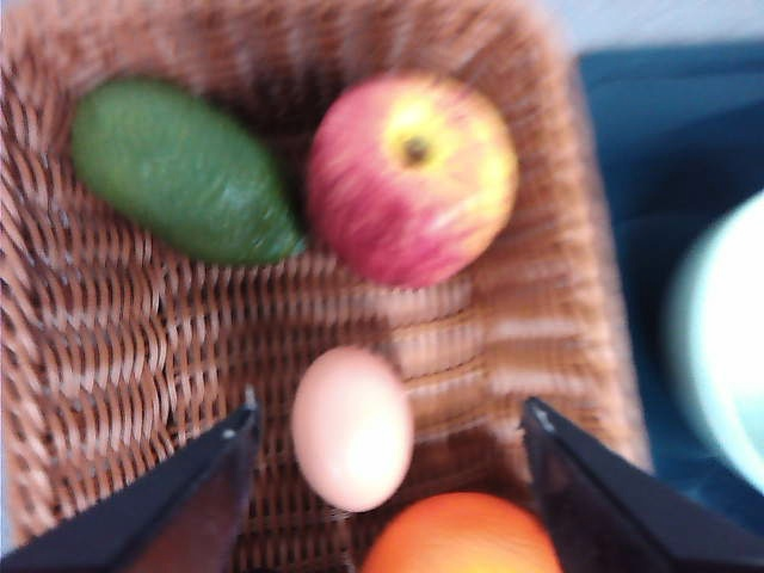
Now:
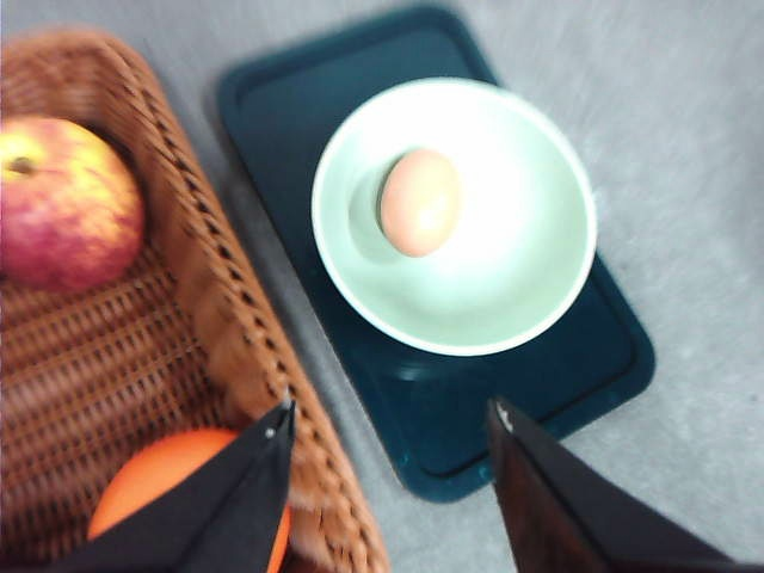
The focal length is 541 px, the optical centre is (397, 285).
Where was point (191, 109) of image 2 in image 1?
hidden
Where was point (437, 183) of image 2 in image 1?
out of view
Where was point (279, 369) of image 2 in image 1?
hidden
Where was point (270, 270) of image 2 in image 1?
hidden
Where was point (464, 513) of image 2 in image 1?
out of view
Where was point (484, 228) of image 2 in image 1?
out of view
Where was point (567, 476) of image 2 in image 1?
on the gripper
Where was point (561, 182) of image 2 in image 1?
out of view
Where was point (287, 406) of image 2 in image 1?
on the gripper
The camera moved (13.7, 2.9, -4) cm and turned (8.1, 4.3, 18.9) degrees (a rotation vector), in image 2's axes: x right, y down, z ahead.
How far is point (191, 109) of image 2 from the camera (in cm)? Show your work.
In image 1: hidden, so can't triangulate
Depth by eye ≈ 31.7 cm
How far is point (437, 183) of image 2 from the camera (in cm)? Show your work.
In image 1: out of view, so can't triangulate
Depth by eye ≈ 29.5 cm
